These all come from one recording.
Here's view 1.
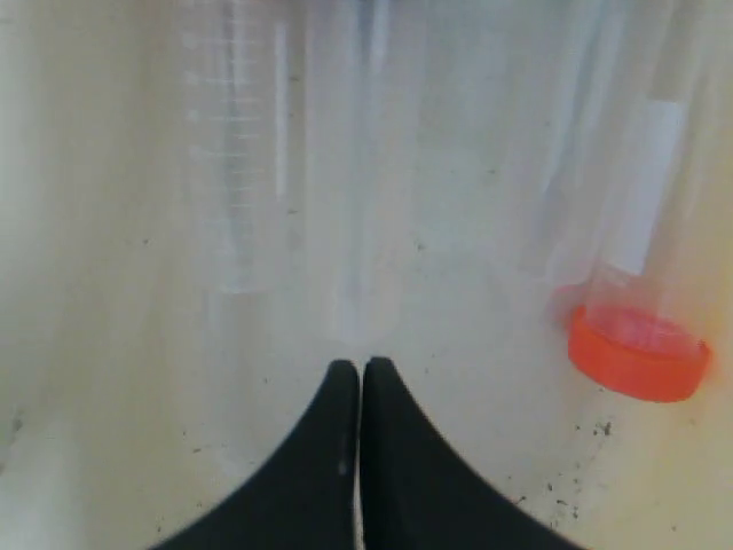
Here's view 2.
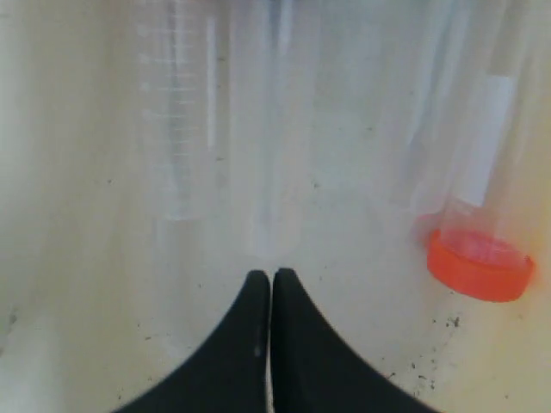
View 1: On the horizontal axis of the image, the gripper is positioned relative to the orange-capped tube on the left.
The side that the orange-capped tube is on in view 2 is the right.
